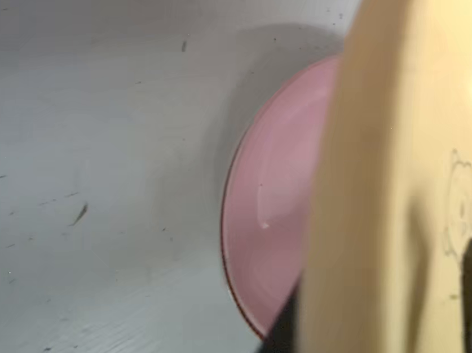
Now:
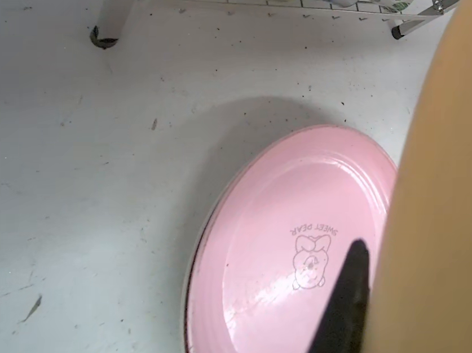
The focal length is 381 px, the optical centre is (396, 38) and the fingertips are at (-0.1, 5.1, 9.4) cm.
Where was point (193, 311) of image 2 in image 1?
[228, 227]
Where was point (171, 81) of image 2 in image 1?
[198, 2]
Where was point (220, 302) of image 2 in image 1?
[256, 218]
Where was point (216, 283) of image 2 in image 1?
[251, 201]
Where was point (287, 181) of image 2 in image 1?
[319, 108]
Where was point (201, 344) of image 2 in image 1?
[237, 257]
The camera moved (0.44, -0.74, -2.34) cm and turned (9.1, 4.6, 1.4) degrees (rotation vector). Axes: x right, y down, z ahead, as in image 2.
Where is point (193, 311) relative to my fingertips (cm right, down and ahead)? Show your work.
In image 1: (228, 227)
Lens distortion: small, but non-square pixels can throw off triangulation
Depth by eye ≈ 22.7 cm
Right of the camera ≈ -12.1 cm
Down from the camera ≈ 15.3 cm
From the fingertips = (right, down, depth) − fingertips = (-12.1, 15.3, 22.7) − (-0.1, 5.1, 9.4) = (-12.0, 10.2, 13.3) cm
Between the fingers? no
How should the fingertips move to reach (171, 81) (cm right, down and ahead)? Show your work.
In image 1: (198, 2)
Lens distortion: small
With the camera's turn undone = (198, 2) rotated by (-9.1, -4.6, -1.4) degrees = (158, 68)
Shift in x = 158 − 171 = -13 px
Pixels from centre = 158 − 396 = -238 px
Depth = (focal length × move right − pixels from centre × move ahead) / shift = (381 × 0.44 − (-238) × (-2.34)) / (-13) = (167.64 − 556.92) / (-13) = -389.28 / (-13) = 29.9 cm
Right of the camera ≈ -17.6 cm
Down from the camera ≈ 3.1 cm
From the fingertips = (right, down, depth) − fingertips = (-17.6, 3.1, 29.9) − (-0.1, 5.1, 9.4) = (-17.5, -2.0, 20.5) cm
Between the fingers? no
